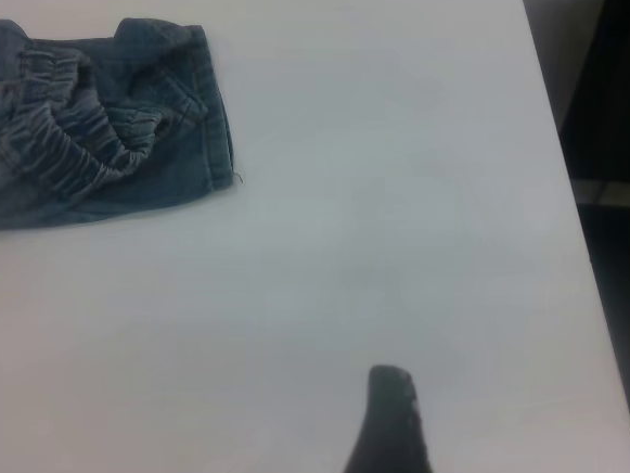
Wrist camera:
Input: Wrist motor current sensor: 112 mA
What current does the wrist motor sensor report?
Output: The wrist motor sensor reports a current of 112 mA.
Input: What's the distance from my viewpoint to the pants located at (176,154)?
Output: approximately 502 millimeters
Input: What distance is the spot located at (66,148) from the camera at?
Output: approximately 439 millimeters
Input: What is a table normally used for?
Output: Supporting objects or work
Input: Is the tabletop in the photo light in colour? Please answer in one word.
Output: Yes
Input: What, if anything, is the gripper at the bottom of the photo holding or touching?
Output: Nothing visible
